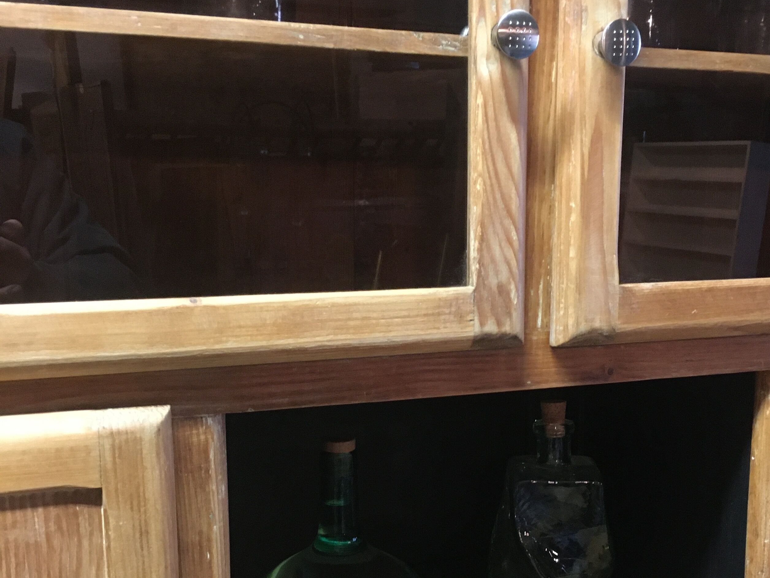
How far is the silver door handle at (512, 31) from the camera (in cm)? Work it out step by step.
Opposite edges: (515, 8), (515, 59)
Physical size ≈ 3.3 cm
Size in pixels = 59 − 8 = 51 px
Focal length ≈ 1040 px
Depth = focal length × physical size ÷ size in pixels = 1040 × 3.3 ÷ 51 = 67.3 cm
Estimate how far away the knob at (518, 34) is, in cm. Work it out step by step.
Opposite edges: (516, 8), (515, 59)
Physical size ≈ 3.3 cm
Size in pixels = √((516 − 515)² + (59 − 8)²) = 51 px
Depth = focal length × physical size ÷ size in pixels = 1040 × 3.3 ÷ 51 = 67.3 cm
